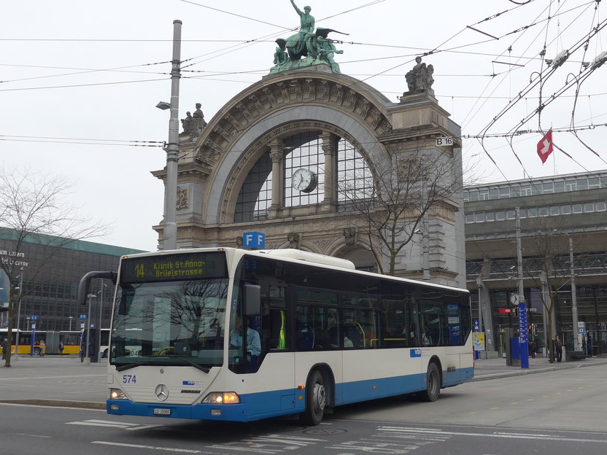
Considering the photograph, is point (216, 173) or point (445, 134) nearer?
point (445, 134)

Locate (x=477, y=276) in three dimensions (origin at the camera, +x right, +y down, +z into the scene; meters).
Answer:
(15.51, 4.38, 65.62)

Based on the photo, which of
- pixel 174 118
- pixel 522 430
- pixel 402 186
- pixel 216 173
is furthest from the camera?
pixel 216 173

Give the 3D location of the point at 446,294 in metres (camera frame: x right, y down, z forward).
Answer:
(3.69, 1.72, 19.08)

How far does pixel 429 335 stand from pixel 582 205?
2043 inches

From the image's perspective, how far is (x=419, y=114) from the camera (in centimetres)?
3904

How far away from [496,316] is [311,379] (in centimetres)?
5663

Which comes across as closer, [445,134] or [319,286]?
[319,286]

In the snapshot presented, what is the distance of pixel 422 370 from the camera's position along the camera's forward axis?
57.7 ft

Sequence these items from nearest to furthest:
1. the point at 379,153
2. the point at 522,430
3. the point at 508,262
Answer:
the point at 522,430
the point at 379,153
the point at 508,262

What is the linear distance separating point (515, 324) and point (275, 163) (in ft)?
106

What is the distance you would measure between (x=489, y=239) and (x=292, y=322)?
183 ft

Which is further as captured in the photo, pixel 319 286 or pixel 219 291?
pixel 319 286

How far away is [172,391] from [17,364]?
35550 millimetres

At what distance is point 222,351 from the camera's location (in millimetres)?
11351

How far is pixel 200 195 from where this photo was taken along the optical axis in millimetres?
47386

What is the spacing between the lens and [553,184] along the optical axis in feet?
223

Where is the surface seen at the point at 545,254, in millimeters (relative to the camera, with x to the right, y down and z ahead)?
(15298, 1725, 46504)

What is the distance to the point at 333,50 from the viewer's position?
44.7 m

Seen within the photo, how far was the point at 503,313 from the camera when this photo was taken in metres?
63.3

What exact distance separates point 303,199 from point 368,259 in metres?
5.70

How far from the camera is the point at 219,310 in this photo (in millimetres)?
11567

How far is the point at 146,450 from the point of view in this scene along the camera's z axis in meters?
10.7
